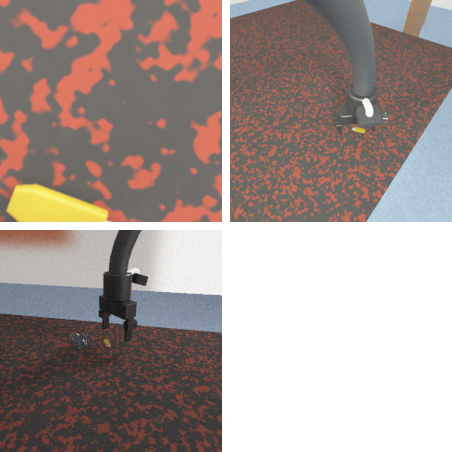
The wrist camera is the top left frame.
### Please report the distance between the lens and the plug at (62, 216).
Roughly 15.9cm.

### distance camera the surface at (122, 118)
Roughly 15.6cm.

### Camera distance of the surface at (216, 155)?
Roughly 16.0cm.

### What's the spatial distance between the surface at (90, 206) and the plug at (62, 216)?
Roughly 1.0cm.

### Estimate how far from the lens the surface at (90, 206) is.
Roughly 16.0cm.

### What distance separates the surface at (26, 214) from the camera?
Roughly 15.9cm.

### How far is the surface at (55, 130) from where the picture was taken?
Roughly 15.7cm.

